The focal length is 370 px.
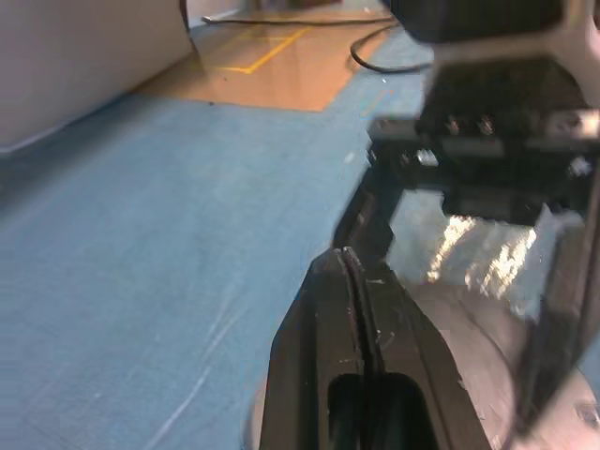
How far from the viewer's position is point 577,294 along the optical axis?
0.09 meters

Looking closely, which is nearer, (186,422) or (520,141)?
(520,141)

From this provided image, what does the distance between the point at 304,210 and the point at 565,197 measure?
0.589 ft

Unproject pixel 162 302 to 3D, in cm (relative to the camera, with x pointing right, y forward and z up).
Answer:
(-8.6, 22.8, -4.7)

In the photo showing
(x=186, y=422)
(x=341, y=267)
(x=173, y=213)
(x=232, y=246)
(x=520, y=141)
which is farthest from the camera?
(x=173, y=213)

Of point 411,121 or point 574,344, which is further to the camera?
point 411,121

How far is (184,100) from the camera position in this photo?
18.48 inches

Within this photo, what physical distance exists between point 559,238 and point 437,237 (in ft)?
0.45

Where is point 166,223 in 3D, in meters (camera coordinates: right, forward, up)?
(-0.105, 0.286, 0.002)

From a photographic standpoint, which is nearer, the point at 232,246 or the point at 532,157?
the point at 532,157

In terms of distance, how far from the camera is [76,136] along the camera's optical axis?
1.424ft

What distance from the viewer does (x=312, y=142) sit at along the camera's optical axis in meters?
0.35

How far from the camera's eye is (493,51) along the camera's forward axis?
0.12m

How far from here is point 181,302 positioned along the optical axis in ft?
0.74

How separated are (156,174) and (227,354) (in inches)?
8.34

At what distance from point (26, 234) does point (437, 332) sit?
343mm

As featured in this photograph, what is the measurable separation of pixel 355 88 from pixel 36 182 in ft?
1.17

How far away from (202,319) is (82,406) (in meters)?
0.07

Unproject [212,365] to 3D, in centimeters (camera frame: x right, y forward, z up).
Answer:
(-4.7, 19.2, -7.3)

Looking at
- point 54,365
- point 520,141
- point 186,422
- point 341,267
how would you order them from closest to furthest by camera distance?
point 341,267
point 520,141
point 186,422
point 54,365

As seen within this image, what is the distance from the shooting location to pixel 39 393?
193 mm

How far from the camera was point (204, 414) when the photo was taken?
17.4 centimetres

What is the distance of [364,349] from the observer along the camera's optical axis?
65 mm
